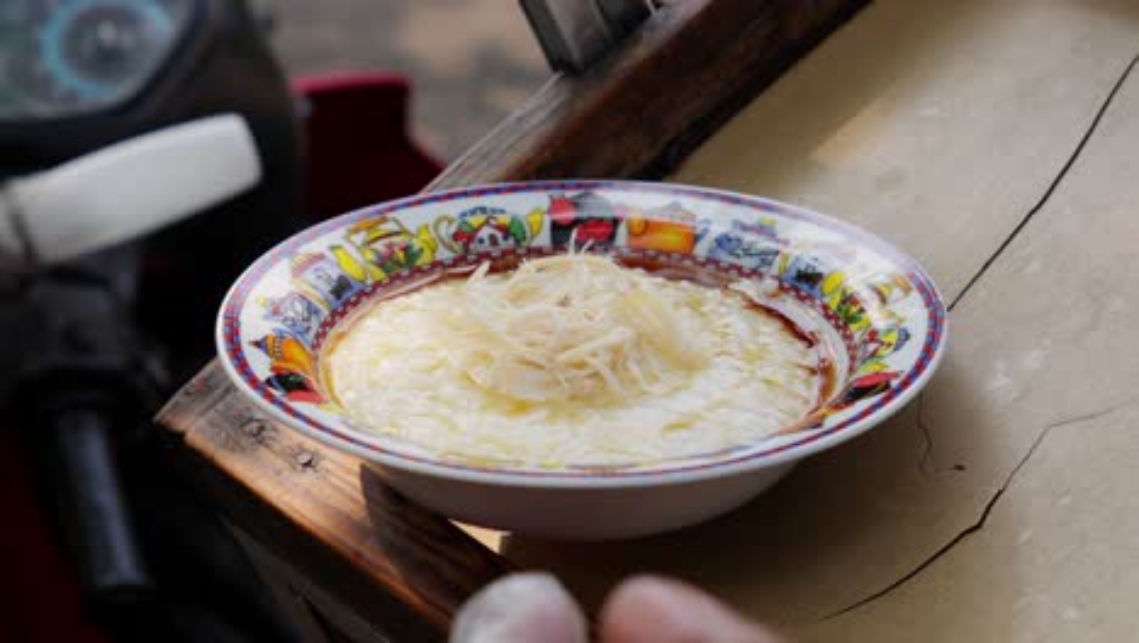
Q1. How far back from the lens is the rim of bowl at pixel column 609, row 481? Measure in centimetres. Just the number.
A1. 52.5

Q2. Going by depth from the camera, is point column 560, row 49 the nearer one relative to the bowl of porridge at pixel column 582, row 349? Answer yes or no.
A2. No

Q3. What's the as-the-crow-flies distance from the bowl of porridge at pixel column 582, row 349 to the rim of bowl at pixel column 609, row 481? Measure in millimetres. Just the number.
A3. 66

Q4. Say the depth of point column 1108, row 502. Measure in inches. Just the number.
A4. 23.0

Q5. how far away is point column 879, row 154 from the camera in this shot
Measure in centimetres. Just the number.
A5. 74.3

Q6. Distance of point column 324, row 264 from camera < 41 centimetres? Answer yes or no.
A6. No

